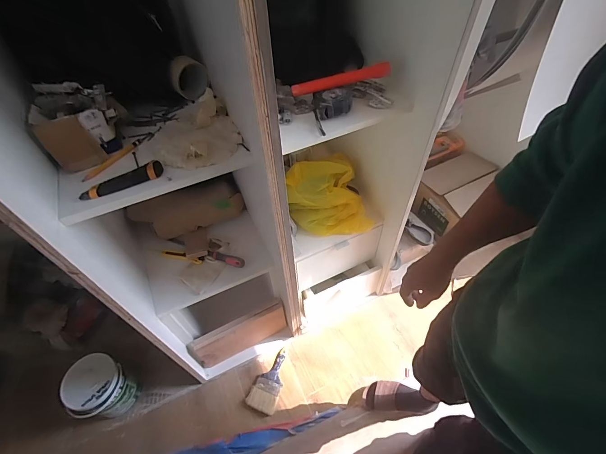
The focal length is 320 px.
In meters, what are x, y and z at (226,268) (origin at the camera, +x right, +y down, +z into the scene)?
(-0.230, 0.124, 0.960)

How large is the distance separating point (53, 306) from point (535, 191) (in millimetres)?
1475

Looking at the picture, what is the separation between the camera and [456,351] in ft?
1.679

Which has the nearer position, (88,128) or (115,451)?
(88,128)

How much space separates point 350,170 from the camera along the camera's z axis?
3.399 ft

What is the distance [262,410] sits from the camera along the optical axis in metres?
1.139

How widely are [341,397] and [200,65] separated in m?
1.145

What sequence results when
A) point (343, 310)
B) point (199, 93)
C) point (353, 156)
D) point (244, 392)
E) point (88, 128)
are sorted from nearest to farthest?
1. point (88, 128)
2. point (199, 93)
3. point (353, 156)
4. point (244, 392)
5. point (343, 310)

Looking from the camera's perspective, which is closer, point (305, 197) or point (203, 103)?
point (203, 103)

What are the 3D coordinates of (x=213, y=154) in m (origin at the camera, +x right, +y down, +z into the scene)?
(-0.179, -0.145, 0.642)

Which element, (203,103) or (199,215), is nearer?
(203,103)

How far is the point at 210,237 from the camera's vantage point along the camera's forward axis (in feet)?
3.440

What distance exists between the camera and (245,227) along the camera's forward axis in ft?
3.430

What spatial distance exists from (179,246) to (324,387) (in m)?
0.732

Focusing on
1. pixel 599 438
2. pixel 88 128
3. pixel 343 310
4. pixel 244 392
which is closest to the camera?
pixel 599 438

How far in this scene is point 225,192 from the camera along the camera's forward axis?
1.029 meters

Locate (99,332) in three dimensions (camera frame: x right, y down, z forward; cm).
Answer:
(-80.0, 41.5, 125.5)

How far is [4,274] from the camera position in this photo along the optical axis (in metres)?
1.194

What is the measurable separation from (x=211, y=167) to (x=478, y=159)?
1305 mm

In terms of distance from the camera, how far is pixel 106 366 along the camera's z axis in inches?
42.01

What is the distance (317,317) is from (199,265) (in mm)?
577

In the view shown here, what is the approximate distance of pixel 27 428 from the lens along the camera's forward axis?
3.614 feet

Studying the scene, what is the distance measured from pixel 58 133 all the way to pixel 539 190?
29.87 inches
